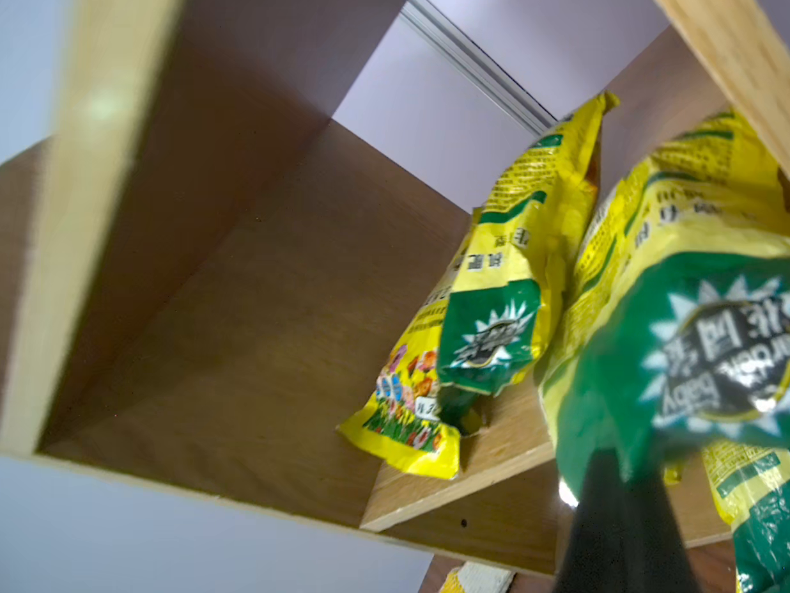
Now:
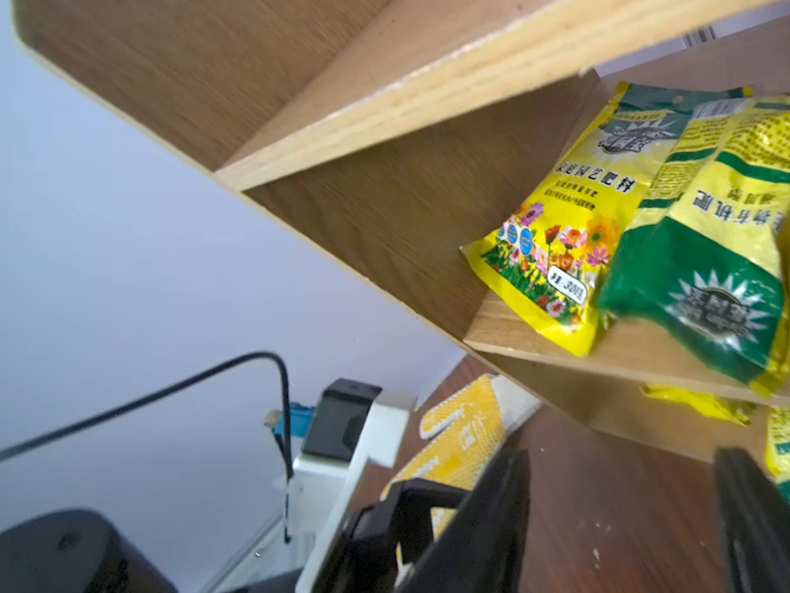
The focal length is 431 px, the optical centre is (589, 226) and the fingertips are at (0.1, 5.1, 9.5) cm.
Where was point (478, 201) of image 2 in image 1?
[351, 370]
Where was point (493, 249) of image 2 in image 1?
[375, 413]
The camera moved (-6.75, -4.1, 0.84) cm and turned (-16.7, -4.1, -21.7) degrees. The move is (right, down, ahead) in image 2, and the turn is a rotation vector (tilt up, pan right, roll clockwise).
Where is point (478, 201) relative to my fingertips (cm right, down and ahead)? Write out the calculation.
Same point in image 1: (351, 370)
Lens distortion: small
Corrected for the turn = (351, 370) rotated by (16.7, 4.1, 21.7) degrees = (383, 154)
Parallax in x = 383 - 478 = -95 px
Pixels from centre = 383 - 589 = -206 px
Depth = (focal length · move right - pixels from centre · move ahead) / parallax = (431 · (-6.75) - (-206) · 0.84) / (-95) = (-2909.25 - (-173.04)) / (-95) = -2736.21 / (-95) = 28.8 cm
Right of the camera = (x - centre x) · depth / focal length = (478 - 589) · 28.8 / 431 = -7.4 cm
Down from the camera = (y - centre y) · depth / focal length = (201 - 226) · 28.8 / 431 = -1.7 cm
Offset = (right, down, depth) - fingertips = (-7.4, -1.7, 28.8) - (0.1, 5.1, 9.5) = (-7.5, -6.8, 19.3) cm
Between the fingers? no
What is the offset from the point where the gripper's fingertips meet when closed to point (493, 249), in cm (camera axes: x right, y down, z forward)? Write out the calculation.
Same point in image 1: (375, 413)
Lens distortion: small
Corrected for the turn = (375, 413) rotated by (16.7, 4.1, 21.7) degrees = (395, 199)
Parallax in x = 395 - 493 = -98 px
Pixels from centre = 395 - 589 = -194 px
Depth = (focal length · move right - pixels from centre · move ahead) / parallax = (431 · (-6.75) - (-194) · 0.84) / (-98) = (-2909.25 - (-162.96)) / (-98) = -2746.29 / (-98) = 28.0 cm
Right of the camera = (x - centre x) · depth / focal length = (493 - 589) · 28.0 / 431 = -6.2 cm
Down from the camera = (y - centre y) · depth / focal length = (249 - 226) · 28.0 / 431 = 1.5 cm
Offset = (right, down, depth) - fingertips = (-6.2, 1.5, 28.0) - (0.1, 5.1, 9.5) = (-6.3, -3.6, 18.5) cm
Between the fingers? no
